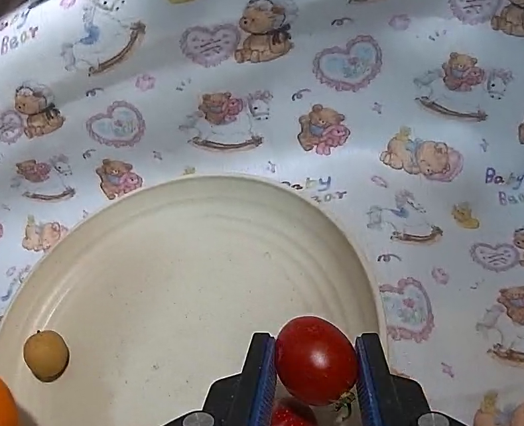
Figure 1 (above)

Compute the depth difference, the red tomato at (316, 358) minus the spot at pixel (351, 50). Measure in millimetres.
-83 millimetres, approximately.
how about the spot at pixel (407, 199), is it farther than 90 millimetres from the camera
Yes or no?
yes
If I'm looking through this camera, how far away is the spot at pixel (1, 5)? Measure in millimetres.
I'd estimate 244 millimetres.
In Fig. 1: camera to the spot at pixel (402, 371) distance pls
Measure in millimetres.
It's 141 millimetres away.
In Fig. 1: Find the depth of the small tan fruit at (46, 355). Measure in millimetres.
About 170 millimetres from the camera.
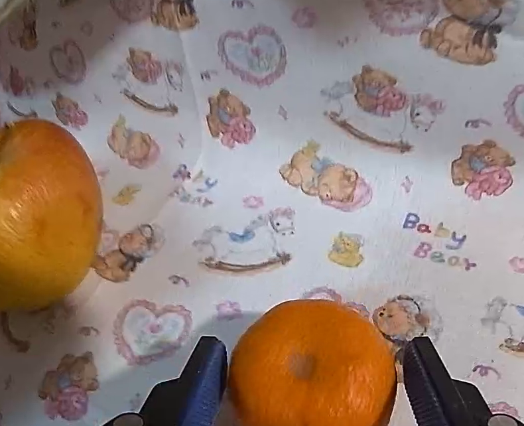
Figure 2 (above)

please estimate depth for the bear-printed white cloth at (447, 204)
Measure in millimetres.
It's about 178 millimetres away.
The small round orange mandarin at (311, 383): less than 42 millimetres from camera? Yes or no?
no
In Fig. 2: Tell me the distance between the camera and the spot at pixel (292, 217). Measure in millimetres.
195 millimetres, roughly.
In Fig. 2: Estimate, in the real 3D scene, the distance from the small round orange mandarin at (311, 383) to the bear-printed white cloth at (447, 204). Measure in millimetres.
About 122 millimetres apart.
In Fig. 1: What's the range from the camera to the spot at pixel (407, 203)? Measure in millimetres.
Roughly 215 millimetres from the viewpoint.
